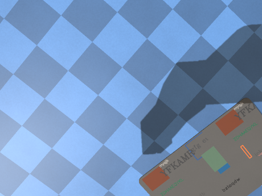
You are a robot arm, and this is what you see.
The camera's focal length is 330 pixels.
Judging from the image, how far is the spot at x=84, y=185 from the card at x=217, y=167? about 0.084 metres
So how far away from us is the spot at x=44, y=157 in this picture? about 0.206 metres
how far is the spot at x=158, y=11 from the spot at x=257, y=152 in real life about 0.105 metres
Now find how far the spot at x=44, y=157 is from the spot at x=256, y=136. about 0.130 metres
